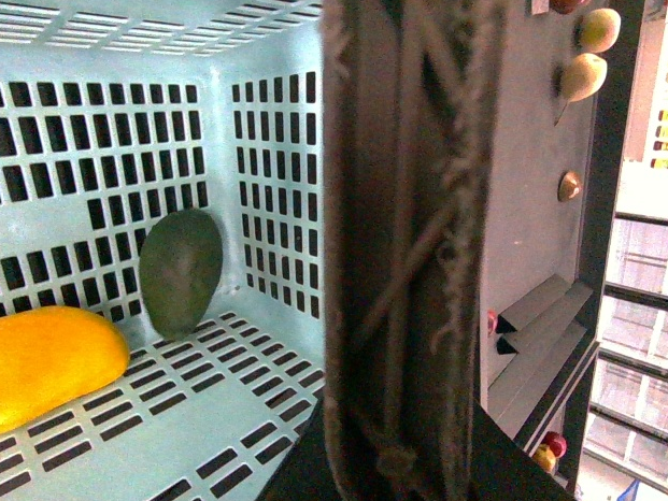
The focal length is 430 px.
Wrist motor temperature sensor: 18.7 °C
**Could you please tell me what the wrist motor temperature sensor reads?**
The wrist motor temperature sensor reads 18.7 °C.

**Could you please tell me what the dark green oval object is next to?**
It is next to a smooth yellow-orange object, inside a pale plastic basket.

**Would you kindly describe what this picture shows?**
A dark, blurry part of the gripper crosses the view, with a pale slotted basket holding a yellow-orange item and a dark green one on the left, and a grey surface with several small fruit-like items on the right.

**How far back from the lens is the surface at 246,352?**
Approximately 32.4 cm.

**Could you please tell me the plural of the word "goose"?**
Geese.

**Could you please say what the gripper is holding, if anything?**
Nothing that can be seen.

